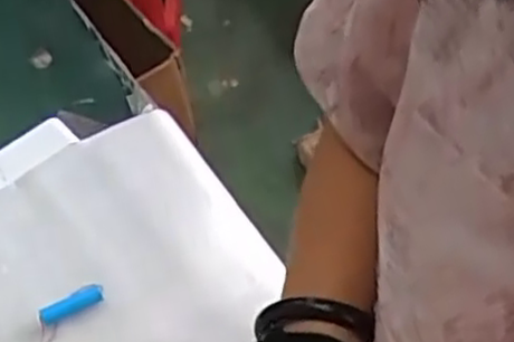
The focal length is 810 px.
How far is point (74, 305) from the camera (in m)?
0.630
